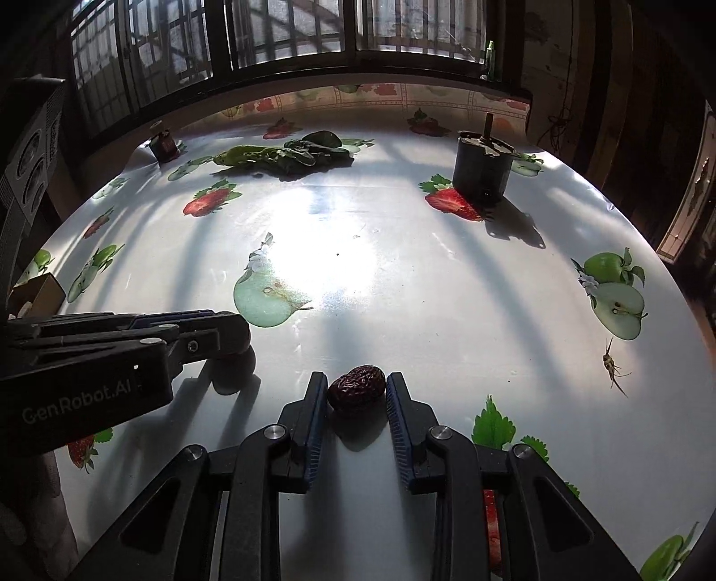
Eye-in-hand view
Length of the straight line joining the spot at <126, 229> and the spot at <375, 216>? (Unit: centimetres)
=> Approximately 31.2 centimeters
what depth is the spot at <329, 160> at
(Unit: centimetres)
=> Approximately 29.2 centimeters
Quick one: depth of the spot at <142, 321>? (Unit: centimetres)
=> Approximately 10.2 centimeters
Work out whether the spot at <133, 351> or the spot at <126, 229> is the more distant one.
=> The spot at <126, 229>
